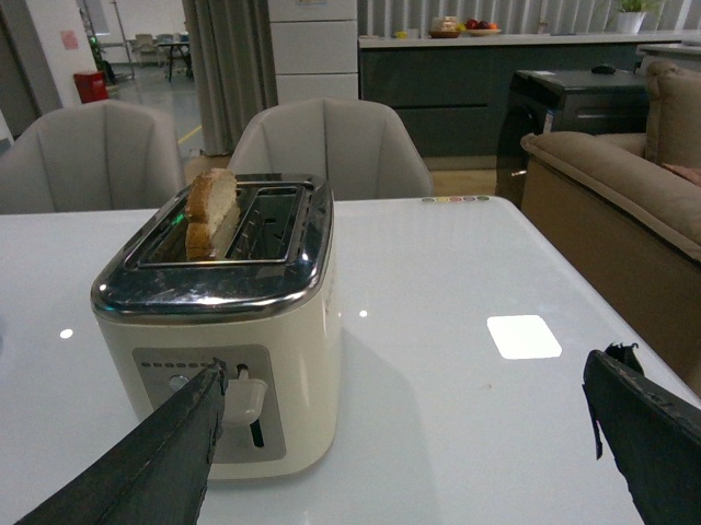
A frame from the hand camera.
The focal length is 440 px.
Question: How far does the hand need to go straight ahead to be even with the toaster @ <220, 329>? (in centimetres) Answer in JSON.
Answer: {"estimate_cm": 12.5}

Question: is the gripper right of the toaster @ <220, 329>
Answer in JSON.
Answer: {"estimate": true}

